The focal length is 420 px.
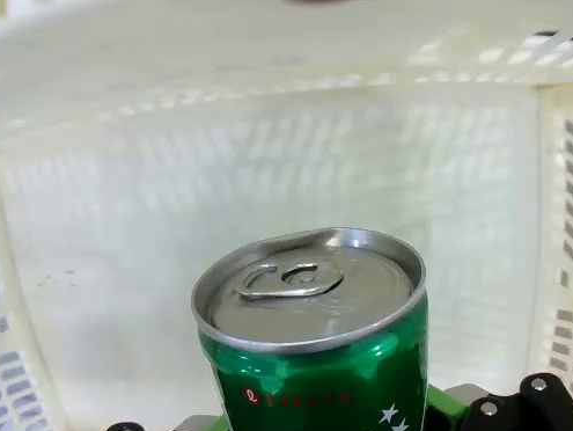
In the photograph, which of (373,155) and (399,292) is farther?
(373,155)

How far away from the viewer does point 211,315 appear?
0.098 meters

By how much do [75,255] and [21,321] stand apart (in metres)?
0.074

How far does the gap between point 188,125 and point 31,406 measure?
0.756 ft

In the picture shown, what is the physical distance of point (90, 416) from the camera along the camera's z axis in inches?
10.86

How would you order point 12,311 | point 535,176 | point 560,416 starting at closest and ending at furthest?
1. point 560,416
2. point 535,176
3. point 12,311

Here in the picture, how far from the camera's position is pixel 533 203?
0.229 meters

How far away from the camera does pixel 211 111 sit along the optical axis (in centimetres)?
23.0

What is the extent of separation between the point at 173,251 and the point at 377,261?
0.168 m

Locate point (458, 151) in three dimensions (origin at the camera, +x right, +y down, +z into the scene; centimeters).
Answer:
(9.9, -3.8, 22.7)

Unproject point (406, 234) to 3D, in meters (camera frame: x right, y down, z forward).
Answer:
(0.070, 0.011, 0.239)

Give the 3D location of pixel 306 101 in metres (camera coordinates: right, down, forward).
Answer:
(0.010, -0.063, 0.226)

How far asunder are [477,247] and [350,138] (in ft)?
0.334

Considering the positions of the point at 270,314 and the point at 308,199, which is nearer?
the point at 270,314

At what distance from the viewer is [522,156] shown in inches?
8.82

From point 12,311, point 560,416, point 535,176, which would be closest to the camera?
point 560,416

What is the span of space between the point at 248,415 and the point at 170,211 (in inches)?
6.72

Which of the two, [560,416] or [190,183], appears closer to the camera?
[560,416]

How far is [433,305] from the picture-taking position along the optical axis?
0.246m

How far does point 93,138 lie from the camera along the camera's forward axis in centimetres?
23.5

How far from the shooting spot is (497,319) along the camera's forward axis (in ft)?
0.805

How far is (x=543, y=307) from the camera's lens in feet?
0.757
